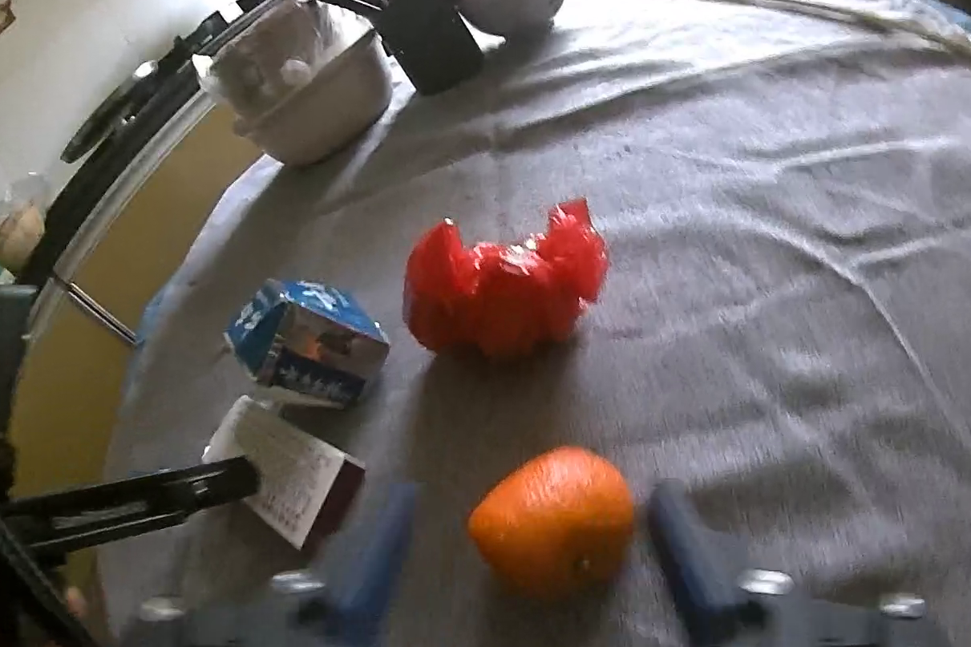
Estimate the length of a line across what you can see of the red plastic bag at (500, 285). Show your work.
True size ≈ 8.0 cm
Edges: (403, 301), (607, 269)
Size in the image = √((607 − 403)² + (301 − 269)²) = 206 px
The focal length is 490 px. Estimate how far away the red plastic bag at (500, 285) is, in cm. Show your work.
Distance from the camera = focal length × true size / size in the image = 490 × 8.0 / 206 = 19.0 cm
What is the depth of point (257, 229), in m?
0.411
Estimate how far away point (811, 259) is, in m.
0.174
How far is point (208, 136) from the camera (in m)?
0.554
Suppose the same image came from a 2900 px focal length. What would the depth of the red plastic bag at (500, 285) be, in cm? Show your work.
Distance from the camera = focal length × true size / size in the image = 2900 × 8.0 / 206 = 112.6 cm
